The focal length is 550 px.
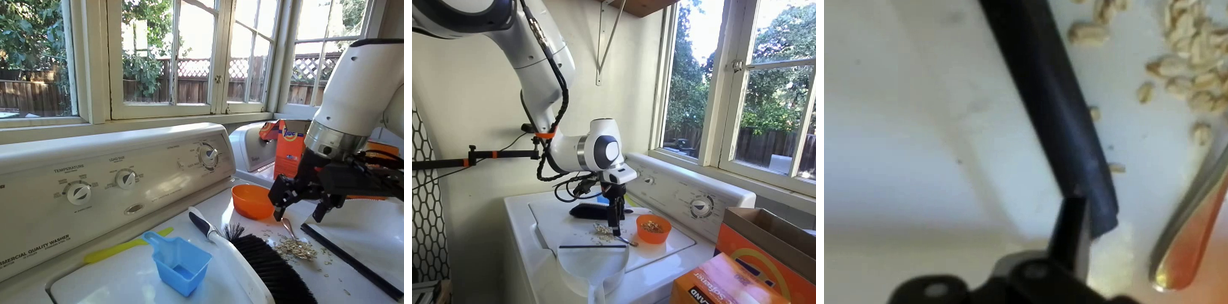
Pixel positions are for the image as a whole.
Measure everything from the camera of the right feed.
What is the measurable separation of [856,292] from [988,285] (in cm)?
9.8

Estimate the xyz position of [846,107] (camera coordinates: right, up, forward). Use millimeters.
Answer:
(-56, 14, 190)

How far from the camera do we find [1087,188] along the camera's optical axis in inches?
7.47

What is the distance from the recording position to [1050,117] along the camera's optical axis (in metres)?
0.177

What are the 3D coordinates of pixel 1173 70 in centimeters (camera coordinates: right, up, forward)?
(4.6, 2.6, 16.8)

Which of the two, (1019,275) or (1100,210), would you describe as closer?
(1019,275)

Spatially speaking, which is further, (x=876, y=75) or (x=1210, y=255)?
(x=1210, y=255)

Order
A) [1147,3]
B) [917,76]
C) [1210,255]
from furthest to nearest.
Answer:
[1210,255]
[917,76]
[1147,3]

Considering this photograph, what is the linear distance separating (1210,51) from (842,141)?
4.87 inches

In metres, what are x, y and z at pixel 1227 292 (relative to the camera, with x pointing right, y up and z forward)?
(0.085, -0.060, 0.223)

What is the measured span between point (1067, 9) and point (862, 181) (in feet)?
0.313

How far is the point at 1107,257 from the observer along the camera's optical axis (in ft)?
0.719

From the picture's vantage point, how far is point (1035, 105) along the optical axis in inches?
6.90

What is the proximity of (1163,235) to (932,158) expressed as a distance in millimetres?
90

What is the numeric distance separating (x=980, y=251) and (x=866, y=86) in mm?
70

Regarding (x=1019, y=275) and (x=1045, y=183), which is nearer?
(x=1019, y=275)

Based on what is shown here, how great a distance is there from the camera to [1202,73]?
169mm

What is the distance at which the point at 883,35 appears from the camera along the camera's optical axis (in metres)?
0.175

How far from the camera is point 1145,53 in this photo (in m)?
0.168

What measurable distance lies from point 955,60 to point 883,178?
0.179ft

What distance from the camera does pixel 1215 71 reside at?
16.7 cm

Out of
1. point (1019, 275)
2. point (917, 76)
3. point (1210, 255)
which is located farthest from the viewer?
point (1210, 255)

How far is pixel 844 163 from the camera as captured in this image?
0.667 ft
